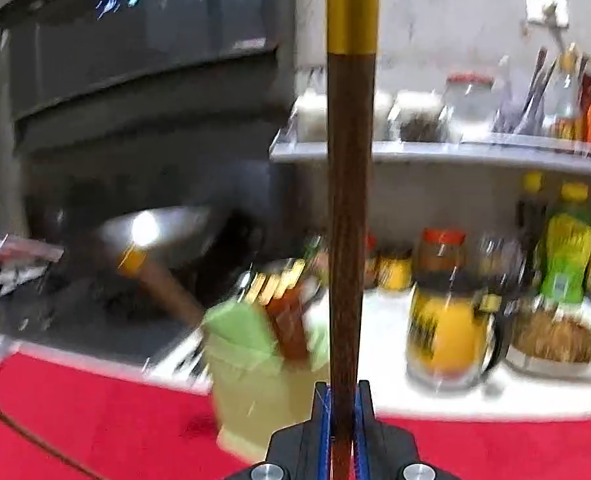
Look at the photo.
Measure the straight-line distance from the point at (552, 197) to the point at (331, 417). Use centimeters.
About 74.8 centimeters.
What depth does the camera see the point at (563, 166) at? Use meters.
About 0.555 meters.
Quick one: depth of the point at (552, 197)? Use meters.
About 0.654 meters.
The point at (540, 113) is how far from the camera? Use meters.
About 0.582 meters.
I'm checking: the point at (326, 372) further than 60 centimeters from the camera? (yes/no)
No.
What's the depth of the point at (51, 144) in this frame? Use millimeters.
About 975 millimeters.
